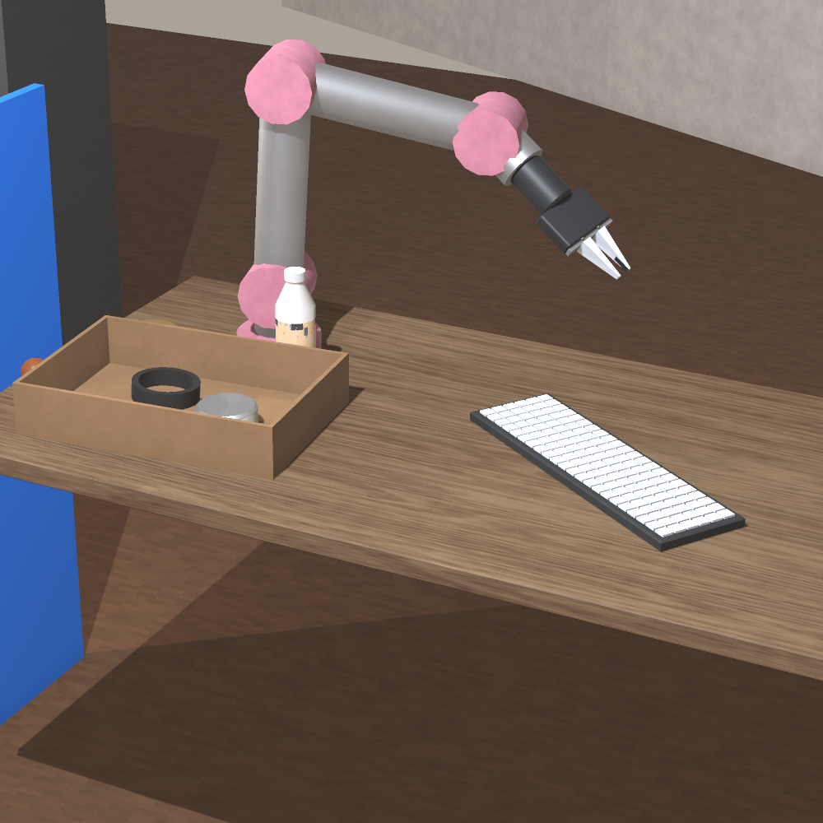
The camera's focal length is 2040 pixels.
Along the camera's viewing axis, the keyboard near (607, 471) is 262 centimeters out.
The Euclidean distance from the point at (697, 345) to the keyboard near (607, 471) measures 256 centimeters.
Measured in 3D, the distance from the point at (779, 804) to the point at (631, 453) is 96 centimeters.
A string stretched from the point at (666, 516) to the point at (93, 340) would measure 89 centimeters.
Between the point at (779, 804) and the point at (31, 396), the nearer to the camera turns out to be the point at (31, 396).
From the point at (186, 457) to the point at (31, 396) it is 23 centimeters.
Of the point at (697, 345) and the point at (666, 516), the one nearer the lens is the point at (666, 516).
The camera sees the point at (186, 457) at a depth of 267 centimeters.
